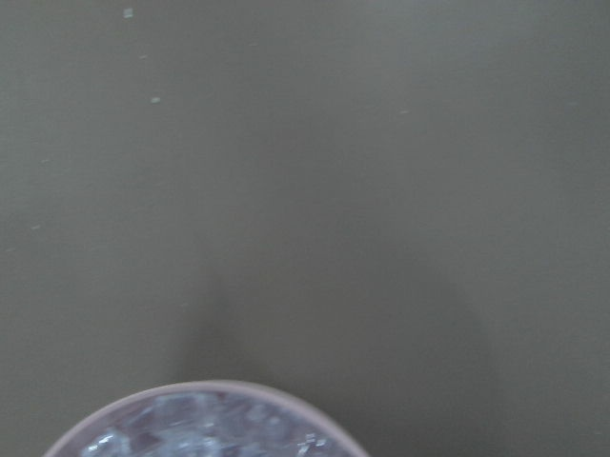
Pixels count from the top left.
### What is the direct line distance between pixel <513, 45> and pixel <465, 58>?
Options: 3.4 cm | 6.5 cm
3.4 cm

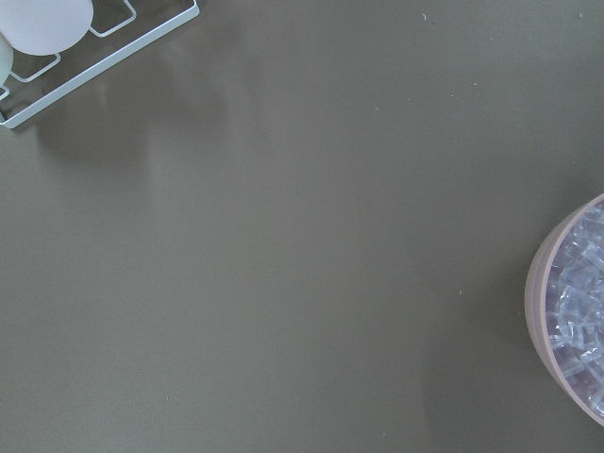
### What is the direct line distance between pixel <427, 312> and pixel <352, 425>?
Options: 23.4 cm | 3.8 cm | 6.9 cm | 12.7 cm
12.7 cm

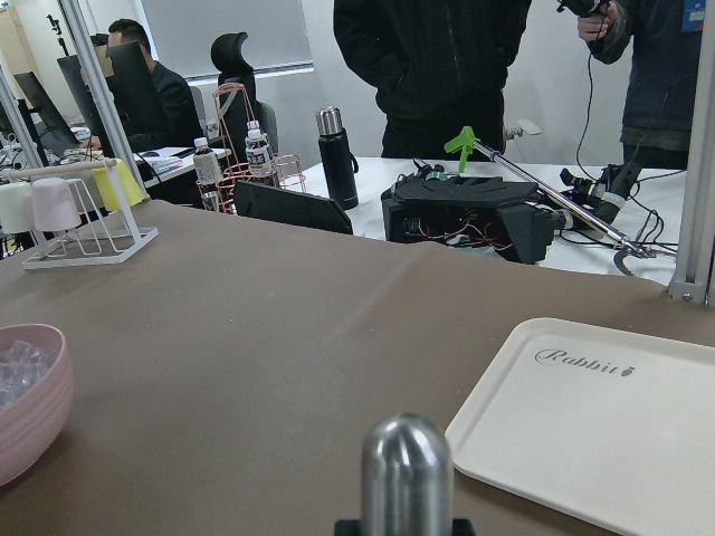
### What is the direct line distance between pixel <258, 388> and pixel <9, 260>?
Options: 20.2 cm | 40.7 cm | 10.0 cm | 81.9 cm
81.9 cm

